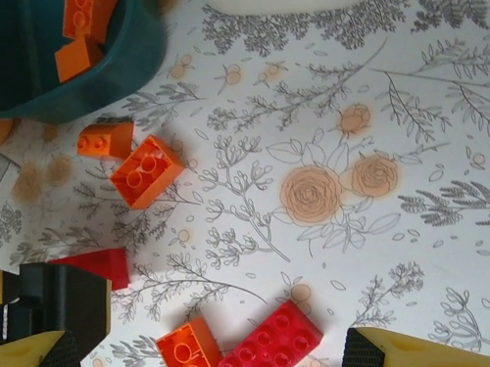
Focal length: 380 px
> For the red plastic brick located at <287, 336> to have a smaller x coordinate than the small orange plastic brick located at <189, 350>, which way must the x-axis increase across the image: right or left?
left
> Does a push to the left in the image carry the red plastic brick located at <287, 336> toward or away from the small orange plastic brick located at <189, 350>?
toward
